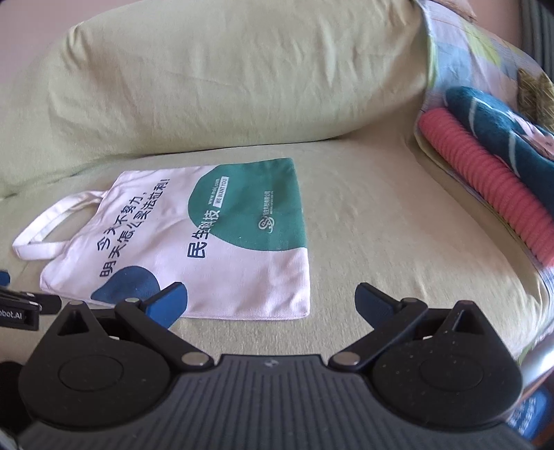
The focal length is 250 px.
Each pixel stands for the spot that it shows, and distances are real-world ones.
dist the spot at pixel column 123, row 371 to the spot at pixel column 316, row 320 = 206 mm
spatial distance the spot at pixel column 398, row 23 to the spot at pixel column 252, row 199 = 573 mm
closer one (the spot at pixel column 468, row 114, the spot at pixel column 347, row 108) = The spot at pixel column 468, row 114
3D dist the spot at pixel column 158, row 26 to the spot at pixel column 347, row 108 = 498 mm
